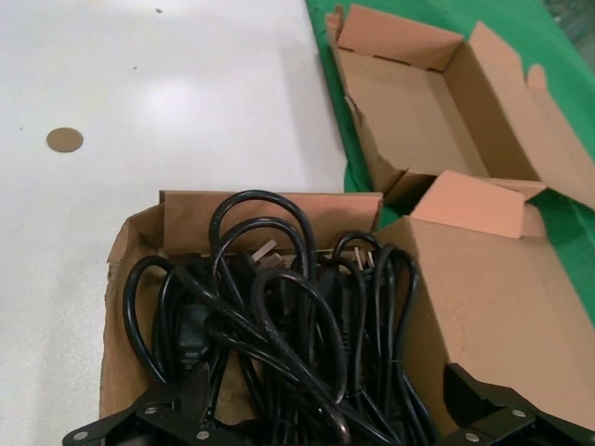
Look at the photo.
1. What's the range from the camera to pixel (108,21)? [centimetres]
37.9
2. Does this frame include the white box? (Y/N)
N.
